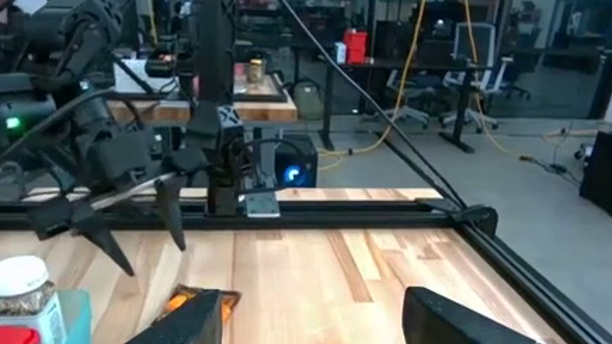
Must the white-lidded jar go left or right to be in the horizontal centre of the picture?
right
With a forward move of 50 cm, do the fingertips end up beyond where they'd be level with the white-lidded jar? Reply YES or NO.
YES
